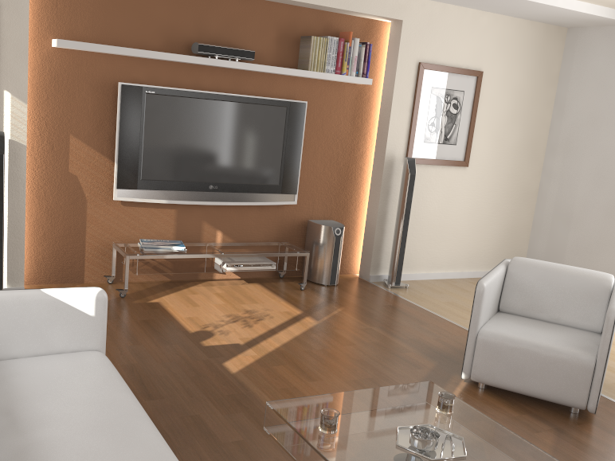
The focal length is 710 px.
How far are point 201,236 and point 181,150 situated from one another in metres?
0.76

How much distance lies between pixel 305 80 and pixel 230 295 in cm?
195

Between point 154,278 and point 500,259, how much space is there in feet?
11.8

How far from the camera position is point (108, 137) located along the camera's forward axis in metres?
5.35

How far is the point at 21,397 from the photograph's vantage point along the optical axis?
2632 mm

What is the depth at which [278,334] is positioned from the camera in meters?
4.78

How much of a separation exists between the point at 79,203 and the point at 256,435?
2766 millimetres

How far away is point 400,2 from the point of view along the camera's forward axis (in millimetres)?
6051

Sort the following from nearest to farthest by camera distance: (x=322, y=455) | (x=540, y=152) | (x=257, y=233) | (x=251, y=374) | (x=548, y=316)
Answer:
(x=322, y=455)
(x=251, y=374)
(x=548, y=316)
(x=257, y=233)
(x=540, y=152)

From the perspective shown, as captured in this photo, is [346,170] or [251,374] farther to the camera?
[346,170]

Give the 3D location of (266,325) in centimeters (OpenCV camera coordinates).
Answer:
(-29, 67, 495)

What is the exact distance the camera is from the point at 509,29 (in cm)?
669

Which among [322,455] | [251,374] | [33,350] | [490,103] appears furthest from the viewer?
[490,103]

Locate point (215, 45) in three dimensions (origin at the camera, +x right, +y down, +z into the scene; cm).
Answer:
(-70, -141, 544)

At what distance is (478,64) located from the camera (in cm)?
660

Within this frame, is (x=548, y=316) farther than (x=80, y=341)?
Yes

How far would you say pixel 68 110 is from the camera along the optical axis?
203 inches

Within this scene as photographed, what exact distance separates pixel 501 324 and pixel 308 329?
1.37 m

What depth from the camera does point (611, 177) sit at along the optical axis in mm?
6585

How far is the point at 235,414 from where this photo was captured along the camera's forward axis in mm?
3520

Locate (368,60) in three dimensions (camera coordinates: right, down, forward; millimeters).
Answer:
(520, -1454, 6109)

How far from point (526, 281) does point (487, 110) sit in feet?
8.81
